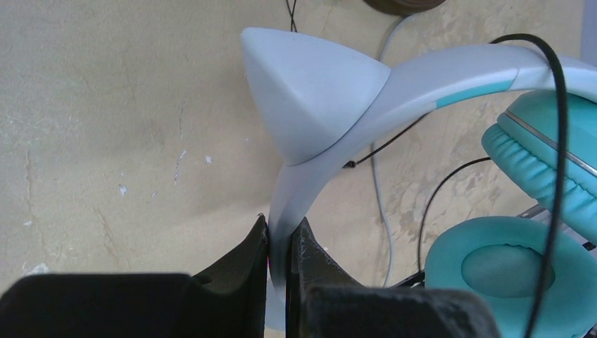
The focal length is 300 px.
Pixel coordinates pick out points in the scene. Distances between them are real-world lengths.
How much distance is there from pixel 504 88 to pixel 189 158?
0.23 meters

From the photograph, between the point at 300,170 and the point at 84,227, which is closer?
the point at 300,170

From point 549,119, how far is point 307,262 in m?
0.10

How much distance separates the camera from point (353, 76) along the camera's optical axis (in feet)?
0.32

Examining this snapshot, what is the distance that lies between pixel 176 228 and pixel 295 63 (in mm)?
220

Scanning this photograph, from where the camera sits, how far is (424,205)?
1.328ft

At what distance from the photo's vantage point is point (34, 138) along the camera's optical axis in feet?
0.69

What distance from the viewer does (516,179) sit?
4.64 inches

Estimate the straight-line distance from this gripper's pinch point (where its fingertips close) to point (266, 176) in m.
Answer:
0.15

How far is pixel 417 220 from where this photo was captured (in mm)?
404

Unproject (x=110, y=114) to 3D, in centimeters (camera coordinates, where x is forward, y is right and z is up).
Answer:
(22.8, -14.6, 4.4)

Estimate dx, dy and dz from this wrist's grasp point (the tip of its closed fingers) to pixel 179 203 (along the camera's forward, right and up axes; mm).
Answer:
(115, -101, -2)

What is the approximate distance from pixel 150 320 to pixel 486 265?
19.4 cm

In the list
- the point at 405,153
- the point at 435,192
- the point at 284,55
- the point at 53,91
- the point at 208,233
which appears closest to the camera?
the point at 284,55

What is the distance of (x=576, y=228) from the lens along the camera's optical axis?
0.357 feet

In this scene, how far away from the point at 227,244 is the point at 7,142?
17.9 cm

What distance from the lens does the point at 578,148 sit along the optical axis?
103 mm

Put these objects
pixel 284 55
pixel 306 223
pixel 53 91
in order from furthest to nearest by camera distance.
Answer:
pixel 53 91, pixel 306 223, pixel 284 55

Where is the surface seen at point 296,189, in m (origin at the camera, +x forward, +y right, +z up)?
(0.107, -0.002, -0.006)

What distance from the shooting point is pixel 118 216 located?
0.801 feet

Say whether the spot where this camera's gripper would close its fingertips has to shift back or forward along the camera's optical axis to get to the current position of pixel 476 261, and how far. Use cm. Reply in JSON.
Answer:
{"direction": "forward", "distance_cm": 3.1}

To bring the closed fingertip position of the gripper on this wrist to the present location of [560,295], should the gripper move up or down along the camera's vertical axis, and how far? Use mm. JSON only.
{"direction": "down", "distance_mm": 37}

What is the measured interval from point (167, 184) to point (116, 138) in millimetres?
53

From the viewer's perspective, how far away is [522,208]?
0.52 meters

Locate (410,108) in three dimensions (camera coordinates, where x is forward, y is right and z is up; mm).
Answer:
(91, 32, 19)

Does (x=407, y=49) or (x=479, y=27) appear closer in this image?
(x=407, y=49)

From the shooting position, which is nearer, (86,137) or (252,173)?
(86,137)
